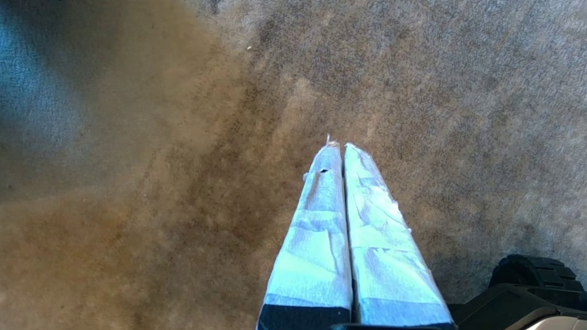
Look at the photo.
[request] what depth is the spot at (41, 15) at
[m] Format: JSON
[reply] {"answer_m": 0.555}
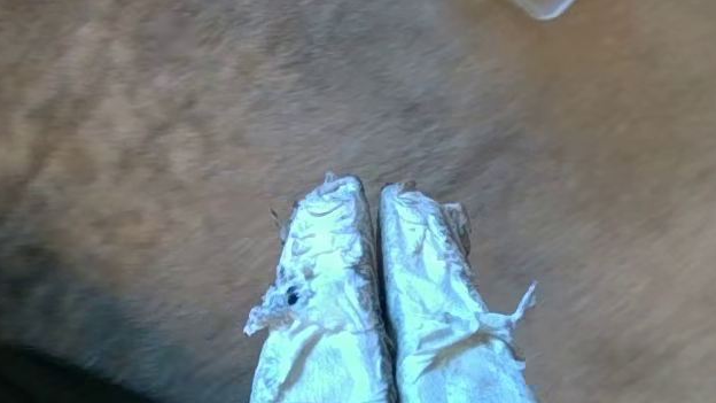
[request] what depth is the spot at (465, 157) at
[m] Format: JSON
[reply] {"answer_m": 0.544}
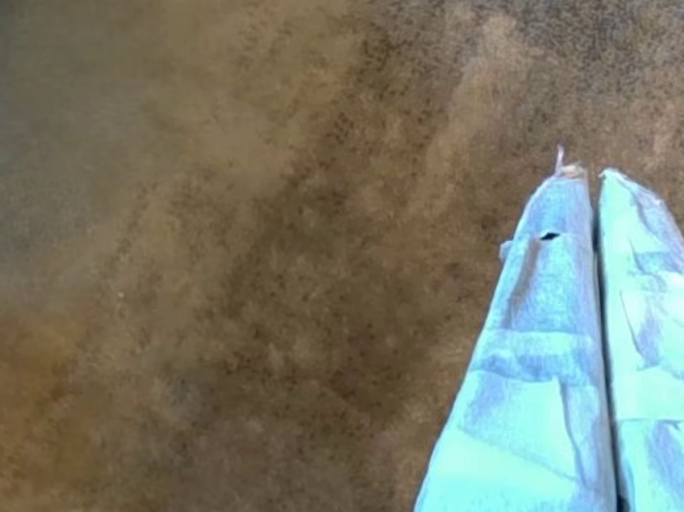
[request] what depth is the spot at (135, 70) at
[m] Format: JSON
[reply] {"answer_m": 0.579}
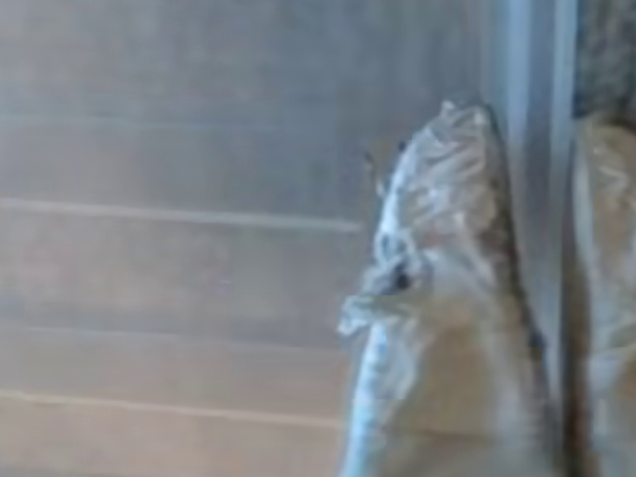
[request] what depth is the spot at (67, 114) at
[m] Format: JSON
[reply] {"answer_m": 0.145}
